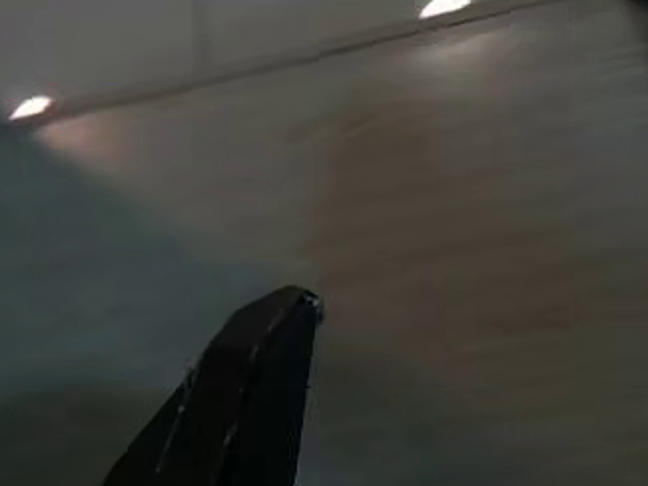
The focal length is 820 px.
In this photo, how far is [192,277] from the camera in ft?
2.858

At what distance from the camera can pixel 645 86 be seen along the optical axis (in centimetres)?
81.4

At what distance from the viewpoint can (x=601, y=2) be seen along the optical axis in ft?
2.777

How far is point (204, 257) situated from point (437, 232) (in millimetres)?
243

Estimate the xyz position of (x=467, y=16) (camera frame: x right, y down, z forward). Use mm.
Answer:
(156, -248, 875)

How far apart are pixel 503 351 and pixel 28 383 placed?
487 millimetres

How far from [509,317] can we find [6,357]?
0.522 meters

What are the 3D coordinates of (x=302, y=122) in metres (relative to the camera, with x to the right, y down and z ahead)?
(-0.022, -0.130, 0.888)

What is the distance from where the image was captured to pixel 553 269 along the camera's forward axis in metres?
0.797

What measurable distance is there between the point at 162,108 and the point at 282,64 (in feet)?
0.462

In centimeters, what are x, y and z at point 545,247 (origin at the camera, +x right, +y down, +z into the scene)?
(22.3, 0.5, 80.2)

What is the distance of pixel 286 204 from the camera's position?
86.7 centimetres

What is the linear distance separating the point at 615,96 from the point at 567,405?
1.064 ft

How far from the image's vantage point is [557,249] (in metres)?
0.800

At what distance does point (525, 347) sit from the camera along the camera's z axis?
0.791m

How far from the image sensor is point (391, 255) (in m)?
0.833

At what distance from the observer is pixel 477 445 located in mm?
788

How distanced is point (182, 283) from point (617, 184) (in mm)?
459
